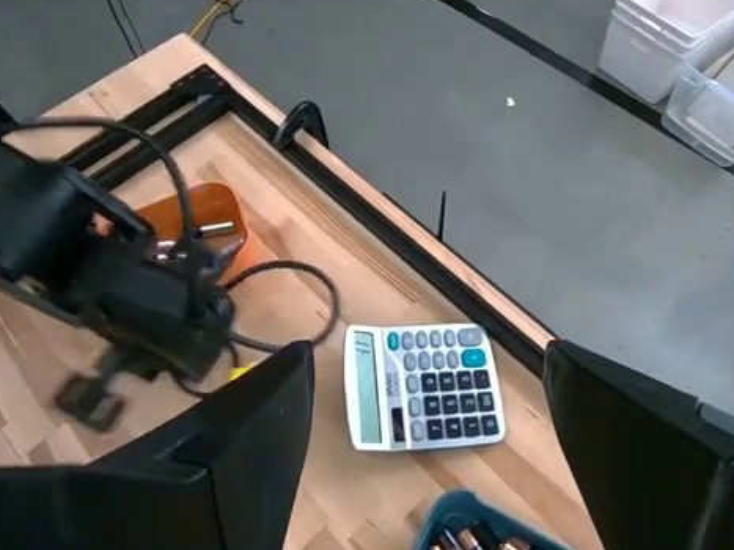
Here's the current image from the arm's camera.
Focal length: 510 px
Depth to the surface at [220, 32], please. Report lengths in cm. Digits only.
216.8
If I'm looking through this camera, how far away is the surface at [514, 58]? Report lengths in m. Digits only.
1.979
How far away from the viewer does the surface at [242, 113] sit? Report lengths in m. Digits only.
0.689
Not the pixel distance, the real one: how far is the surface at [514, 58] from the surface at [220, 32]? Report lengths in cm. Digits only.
122.3
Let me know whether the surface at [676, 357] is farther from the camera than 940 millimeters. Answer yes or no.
yes
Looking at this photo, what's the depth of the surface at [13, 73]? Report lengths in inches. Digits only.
84.0
